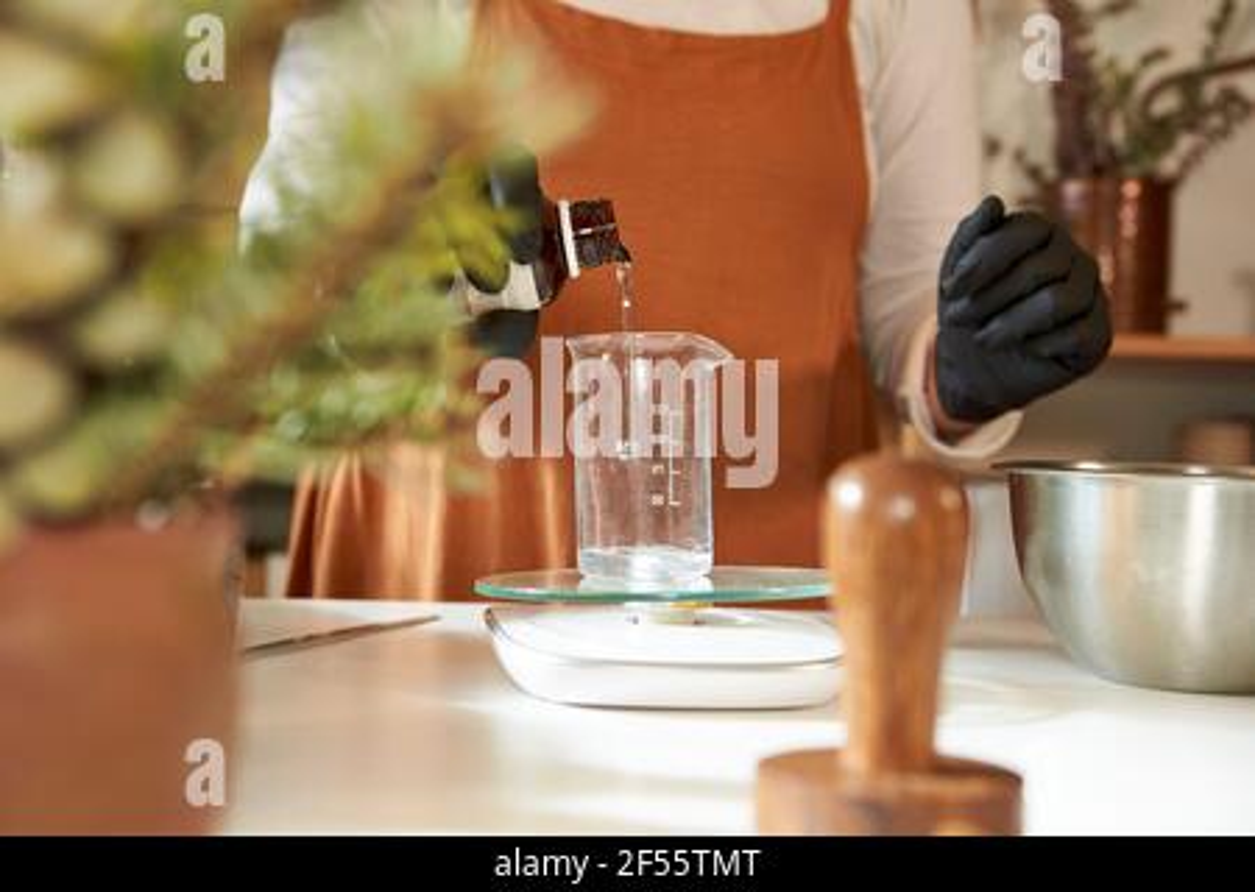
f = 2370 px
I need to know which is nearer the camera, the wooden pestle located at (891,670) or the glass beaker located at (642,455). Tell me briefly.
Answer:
The wooden pestle, it seems.
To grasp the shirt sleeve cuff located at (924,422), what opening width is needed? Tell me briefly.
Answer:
My estimate is 82 mm.
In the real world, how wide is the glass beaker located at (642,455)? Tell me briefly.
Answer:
About 66 mm, judging by the image.
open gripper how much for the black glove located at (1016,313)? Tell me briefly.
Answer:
95 mm, roughly.
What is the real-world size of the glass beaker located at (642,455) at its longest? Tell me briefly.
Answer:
121 mm or so.
